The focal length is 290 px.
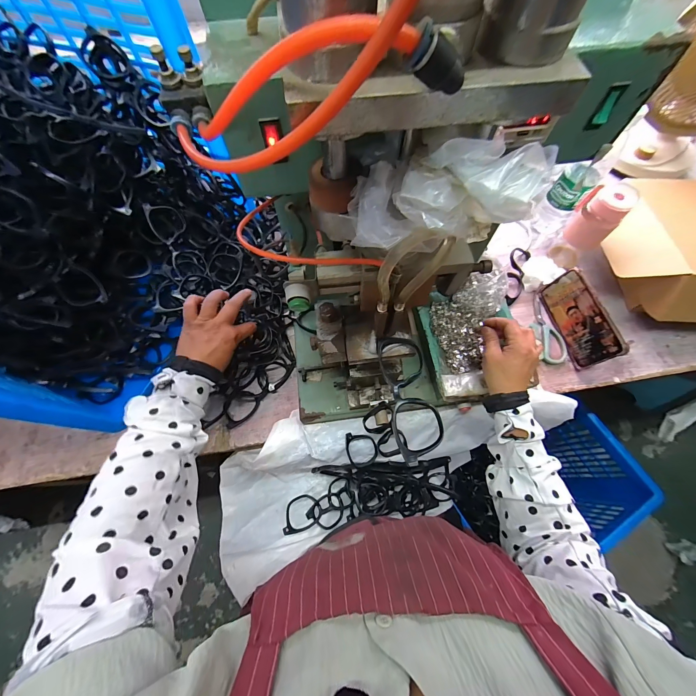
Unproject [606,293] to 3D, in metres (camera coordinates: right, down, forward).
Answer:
(0.527, -0.112, 0.598)

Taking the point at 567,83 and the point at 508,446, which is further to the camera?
the point at 508,446

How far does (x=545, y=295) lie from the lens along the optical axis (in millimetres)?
568

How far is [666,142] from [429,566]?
40.38 inches

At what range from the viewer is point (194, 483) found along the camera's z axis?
37.1cm

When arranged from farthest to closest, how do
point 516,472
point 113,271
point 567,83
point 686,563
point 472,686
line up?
point 686,563, point 113,271, point 516,472, point 472,686, point 567,83

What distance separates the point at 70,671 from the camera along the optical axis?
182mm

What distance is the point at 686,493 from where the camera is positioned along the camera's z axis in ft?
3.639

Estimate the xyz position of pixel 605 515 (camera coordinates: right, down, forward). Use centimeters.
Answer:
(69.3, 45.1, 79.0)

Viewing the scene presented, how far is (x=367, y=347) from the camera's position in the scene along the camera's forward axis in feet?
1.110

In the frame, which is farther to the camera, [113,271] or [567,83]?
[113,271]

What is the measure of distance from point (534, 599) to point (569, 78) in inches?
13.23

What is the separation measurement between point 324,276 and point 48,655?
0.318 m

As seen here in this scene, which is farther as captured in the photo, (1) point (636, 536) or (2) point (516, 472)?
(1) point (636, 536)

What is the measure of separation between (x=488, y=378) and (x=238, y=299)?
36.8 cm

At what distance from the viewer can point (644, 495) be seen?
0.743 metres

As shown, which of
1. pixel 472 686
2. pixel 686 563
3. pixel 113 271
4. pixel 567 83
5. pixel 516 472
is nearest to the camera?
pixel 567 83

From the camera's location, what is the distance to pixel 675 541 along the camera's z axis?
1032 millimetres

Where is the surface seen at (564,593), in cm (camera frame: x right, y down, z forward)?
(17.6, 20.0, 23.8)

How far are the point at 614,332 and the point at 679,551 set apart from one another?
116.9 cm

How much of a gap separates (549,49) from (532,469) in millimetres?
390

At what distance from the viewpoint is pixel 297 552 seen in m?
0.419

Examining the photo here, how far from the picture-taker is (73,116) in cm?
36.8
